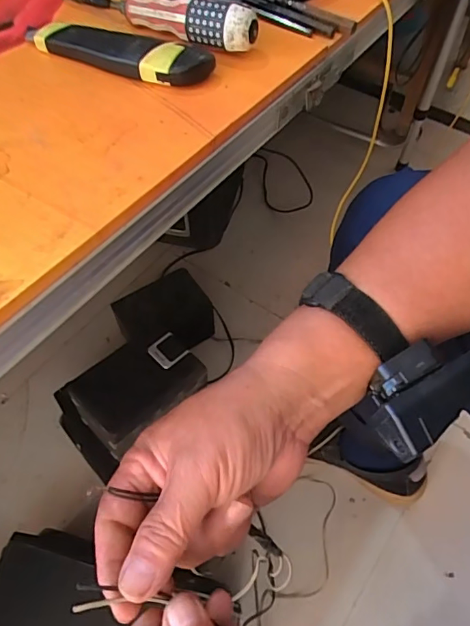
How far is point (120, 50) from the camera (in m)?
0.34
